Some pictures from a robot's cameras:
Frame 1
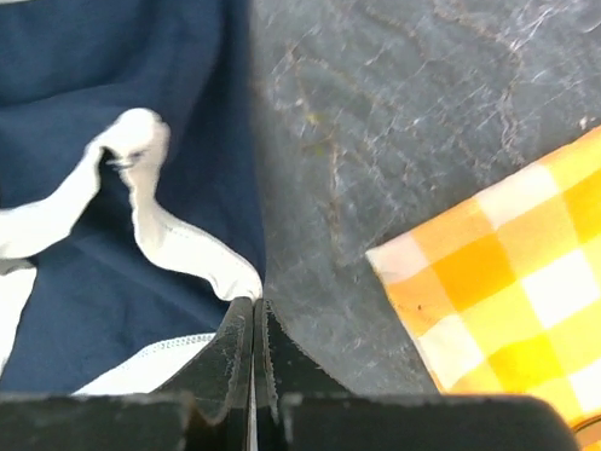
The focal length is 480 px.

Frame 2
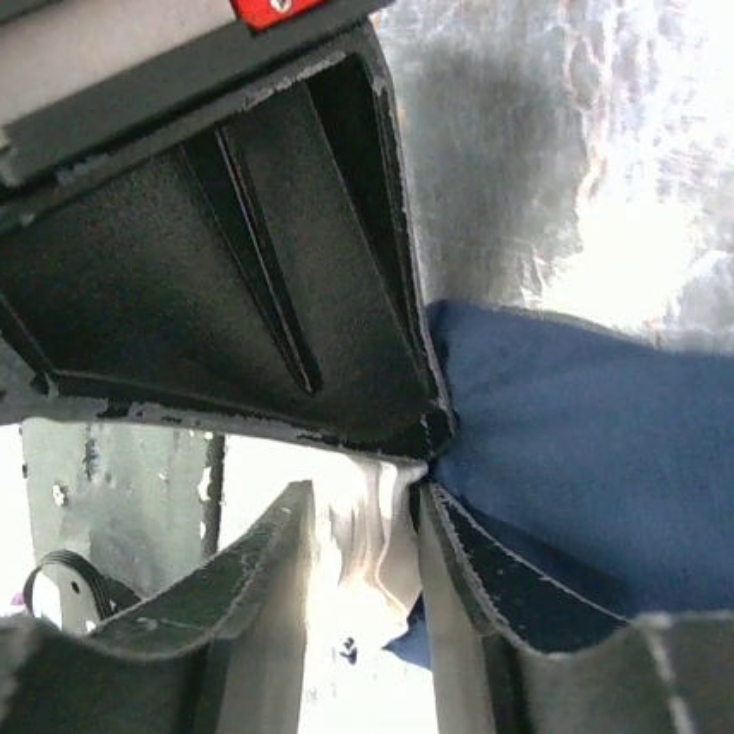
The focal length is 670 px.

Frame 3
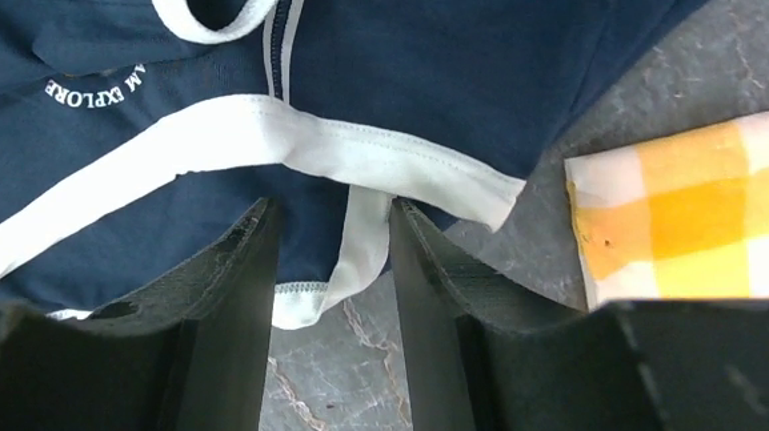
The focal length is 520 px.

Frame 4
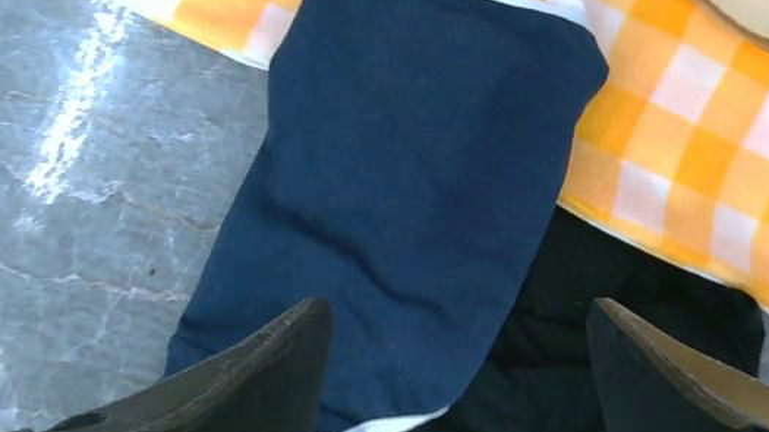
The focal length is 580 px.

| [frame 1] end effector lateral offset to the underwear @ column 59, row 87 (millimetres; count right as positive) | -70 |
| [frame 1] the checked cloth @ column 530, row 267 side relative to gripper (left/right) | right |
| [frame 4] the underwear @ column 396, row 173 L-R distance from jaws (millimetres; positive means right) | -22 |
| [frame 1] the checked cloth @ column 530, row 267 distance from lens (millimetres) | 180 |
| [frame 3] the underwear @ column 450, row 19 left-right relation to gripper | right |
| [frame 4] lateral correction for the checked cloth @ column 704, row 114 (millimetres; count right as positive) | +104 |
